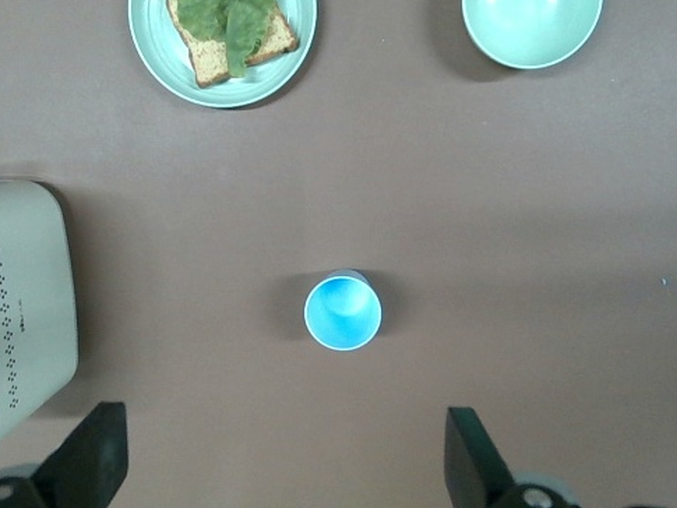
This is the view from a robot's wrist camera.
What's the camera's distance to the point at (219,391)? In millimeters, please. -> 651 mm
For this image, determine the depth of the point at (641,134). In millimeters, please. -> 592 mm
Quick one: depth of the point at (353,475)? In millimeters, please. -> 670 mm
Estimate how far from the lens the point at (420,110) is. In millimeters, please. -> 589 mm
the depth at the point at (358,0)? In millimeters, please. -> 568 mm
